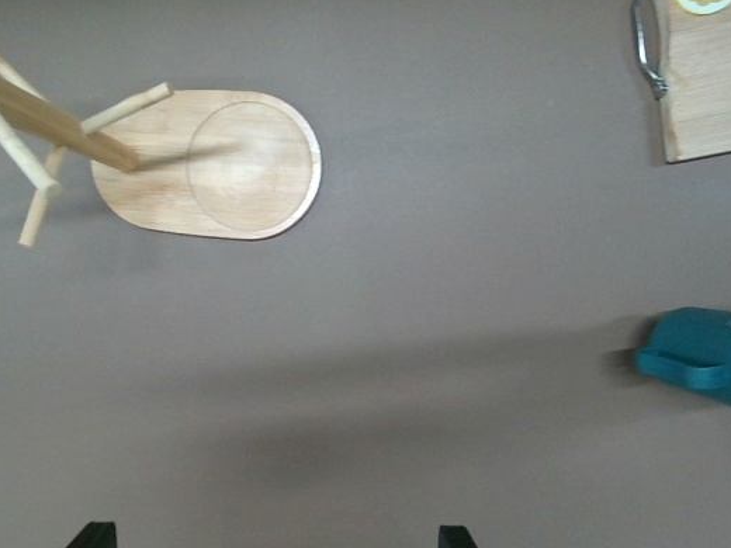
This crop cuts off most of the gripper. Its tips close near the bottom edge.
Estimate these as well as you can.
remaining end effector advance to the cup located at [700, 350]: 283 mm.
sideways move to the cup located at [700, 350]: 328 mm to the right.
